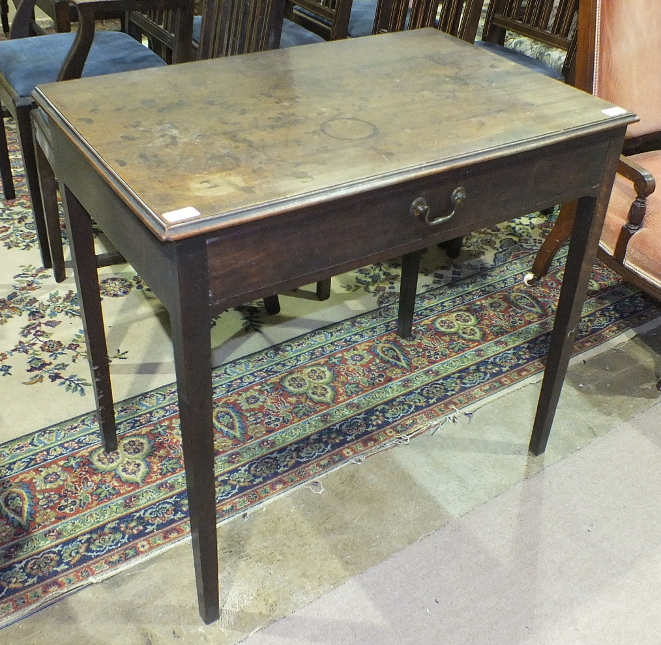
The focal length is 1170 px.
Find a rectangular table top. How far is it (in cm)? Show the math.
Position in the image: (311, 126)
Opposite edges: (80, 148), (626, 111)
Apparent size = sqrt((626 - 80)**2 + (148 - 111)**2) = 547 px
Real size ~ 89.0 cm
Distance = focal length * real size / apparent size = 1170 * 89.0 / 547 = 190.4 cm
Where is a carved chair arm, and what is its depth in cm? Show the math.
Position in the image: (640, 188)
Opposite edges: (622, 256), (634, 162)
Apparent size = sqrt((634 - 622)**2 + (256 - 162)**2) = 95 px
Real size ~ 19.2 cm
Distance = focal length * real size / apparent size = 1170 * 19.2 / 95 = 236.5 cm
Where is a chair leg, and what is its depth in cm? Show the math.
Position in the image: (33, 180)
Opposite edges: (21, 106), (47, 268)
Apparent size = sqrt((47 - 21)**2 + (268 - 106)**2) = 164 px
Real size ~ 38.5 cm
Distance = focal length * real size / apparent size = 1170 * 38.5 / 164 = 274.7 cm
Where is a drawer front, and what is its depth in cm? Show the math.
Position in the image: (392, 220)
Opposite edges: (210, 273), (603, 157)
Apparent size = sqrt((603 - 210)**2 + (273 - 157)**2) = 410 px
Real size ~ 63.3 cm
Distance = focal length * real size / apparent size = 1170 * 63.3 / 410 = 180.6 cm
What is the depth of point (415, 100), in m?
1.990
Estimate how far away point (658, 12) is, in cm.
254.4
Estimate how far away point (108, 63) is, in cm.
283.6
